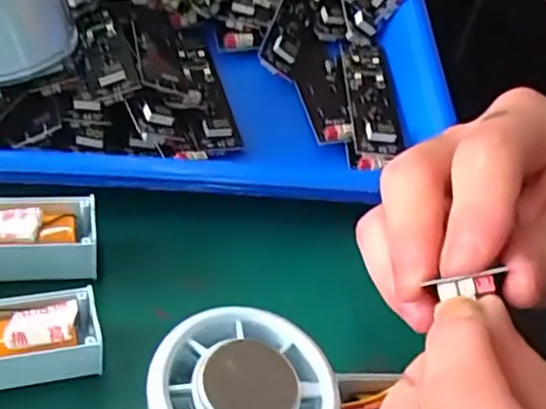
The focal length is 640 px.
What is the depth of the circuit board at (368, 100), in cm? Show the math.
Opposite edges: (363, 45), (382, 156)
Actual size ≈ 5.6 cm
Size in pixels = √((382 − 363)² + (156 − 45)²) = 113 px
Distance = focal length × actual size / size in pixels = 640 × 5.6 / 113 = 31.7 cm
